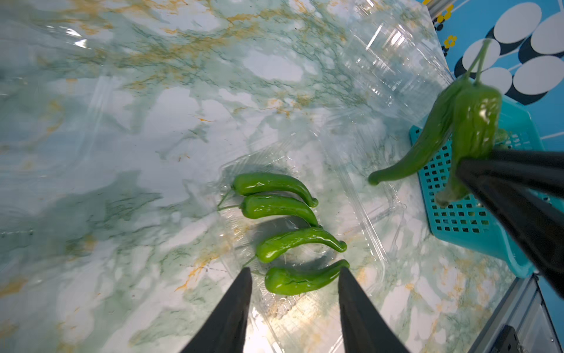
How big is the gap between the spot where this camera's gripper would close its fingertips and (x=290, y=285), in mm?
111

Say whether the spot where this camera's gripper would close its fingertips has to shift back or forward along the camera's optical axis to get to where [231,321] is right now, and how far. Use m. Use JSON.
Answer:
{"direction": "back", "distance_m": 0.029}

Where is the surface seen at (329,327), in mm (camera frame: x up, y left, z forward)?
(-171, -43, 223)

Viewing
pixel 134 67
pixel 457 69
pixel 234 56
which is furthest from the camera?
pixel 457 69

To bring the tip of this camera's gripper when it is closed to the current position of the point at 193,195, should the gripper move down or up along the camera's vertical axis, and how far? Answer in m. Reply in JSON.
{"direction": "up", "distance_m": 0.024}

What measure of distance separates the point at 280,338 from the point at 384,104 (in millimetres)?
366

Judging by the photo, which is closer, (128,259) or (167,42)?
(128,259)

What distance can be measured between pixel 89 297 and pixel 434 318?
16.58 inches

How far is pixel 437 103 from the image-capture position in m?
0.148

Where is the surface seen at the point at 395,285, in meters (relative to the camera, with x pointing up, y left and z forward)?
(-0.160, -0.148, 0.282)

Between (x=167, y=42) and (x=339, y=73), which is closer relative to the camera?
(x=167, y=42)

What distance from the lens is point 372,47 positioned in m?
0.389

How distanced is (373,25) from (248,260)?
1.534 feet

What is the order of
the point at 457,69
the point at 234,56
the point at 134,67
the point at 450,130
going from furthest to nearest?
the point at 457,69
the point at 234,56
the point at 134,67
the point at 450,130

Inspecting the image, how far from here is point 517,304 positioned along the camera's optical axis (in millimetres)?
439

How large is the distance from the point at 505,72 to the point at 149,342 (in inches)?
32.83

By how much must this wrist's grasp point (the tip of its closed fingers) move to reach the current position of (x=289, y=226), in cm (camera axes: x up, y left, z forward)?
(-1.5, 0.2, 13.2)

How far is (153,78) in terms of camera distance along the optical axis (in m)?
0.193

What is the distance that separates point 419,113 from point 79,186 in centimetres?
52.7

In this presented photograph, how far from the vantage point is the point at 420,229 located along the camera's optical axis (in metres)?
0.336

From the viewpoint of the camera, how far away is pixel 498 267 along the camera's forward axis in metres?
0.440

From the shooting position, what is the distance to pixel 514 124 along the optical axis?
1.472ft

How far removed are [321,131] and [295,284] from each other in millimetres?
182

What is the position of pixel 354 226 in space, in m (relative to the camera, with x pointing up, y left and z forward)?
(-0.077, -0.086, 0.271)

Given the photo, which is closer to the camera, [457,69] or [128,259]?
[128,259]

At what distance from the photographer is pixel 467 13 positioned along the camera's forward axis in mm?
562

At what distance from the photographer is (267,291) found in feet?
0.660
